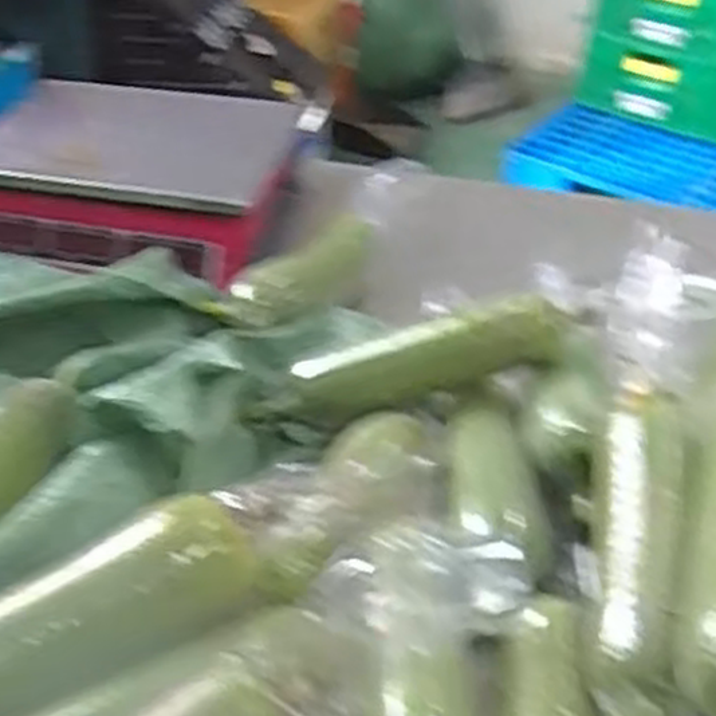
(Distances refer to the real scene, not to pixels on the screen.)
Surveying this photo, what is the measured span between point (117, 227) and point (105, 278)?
0.278 feet

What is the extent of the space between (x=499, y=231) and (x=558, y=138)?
1753 mm

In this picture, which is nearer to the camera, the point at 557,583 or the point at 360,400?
the point at 557,583

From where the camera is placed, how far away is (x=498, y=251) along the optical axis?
1.14m

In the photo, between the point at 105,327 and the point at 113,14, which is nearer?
the point at 105,327

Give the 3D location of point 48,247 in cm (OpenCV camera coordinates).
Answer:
(-28.7, -10.2, 95.4)

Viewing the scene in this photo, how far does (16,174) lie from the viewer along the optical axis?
936mm

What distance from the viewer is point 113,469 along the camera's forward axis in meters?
0.70

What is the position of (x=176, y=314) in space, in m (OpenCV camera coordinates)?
(-0.154, -0.037, 0.883)

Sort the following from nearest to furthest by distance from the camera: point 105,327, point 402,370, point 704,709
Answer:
point 704,709
point 402,370
point 105,327

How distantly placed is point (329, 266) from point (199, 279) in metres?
0.12

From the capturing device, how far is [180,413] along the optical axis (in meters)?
0.71

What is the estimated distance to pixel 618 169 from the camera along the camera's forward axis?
2759 millimetres

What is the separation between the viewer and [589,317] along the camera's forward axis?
78.0 centimetres

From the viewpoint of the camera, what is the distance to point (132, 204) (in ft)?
3.04

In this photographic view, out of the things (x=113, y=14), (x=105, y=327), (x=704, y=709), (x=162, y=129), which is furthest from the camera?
(x=113, y=14)

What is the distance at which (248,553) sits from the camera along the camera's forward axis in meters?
0.64

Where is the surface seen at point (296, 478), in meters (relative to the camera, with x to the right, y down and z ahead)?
(-0.038, 0.073, 0.648)

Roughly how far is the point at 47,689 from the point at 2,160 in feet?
1.82

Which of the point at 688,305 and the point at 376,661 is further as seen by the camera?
the point at 688,305

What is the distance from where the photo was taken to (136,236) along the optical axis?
0.93 m

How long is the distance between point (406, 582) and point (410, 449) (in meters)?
0.18

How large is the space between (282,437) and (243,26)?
1892mm
